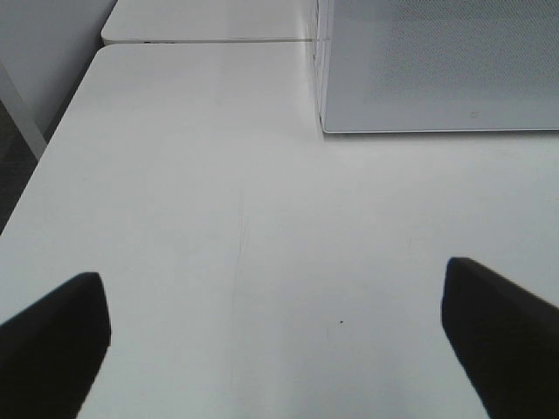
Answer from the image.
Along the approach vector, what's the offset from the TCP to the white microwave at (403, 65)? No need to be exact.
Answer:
0.37 m
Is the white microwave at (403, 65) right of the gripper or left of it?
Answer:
Right
